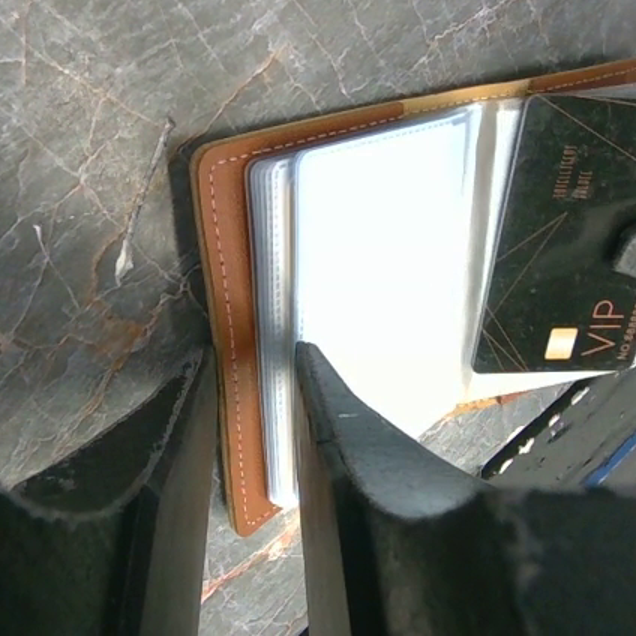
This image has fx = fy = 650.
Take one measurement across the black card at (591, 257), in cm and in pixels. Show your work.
Physical span ≈ 8.3 cm
Endpoints: (569, 370), (624, 99)
Apparent span = √((624 - 569)² + (370 - 99)²) = 277 px
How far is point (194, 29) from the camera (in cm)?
12.4
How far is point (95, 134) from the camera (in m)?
0.121
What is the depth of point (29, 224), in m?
0.119
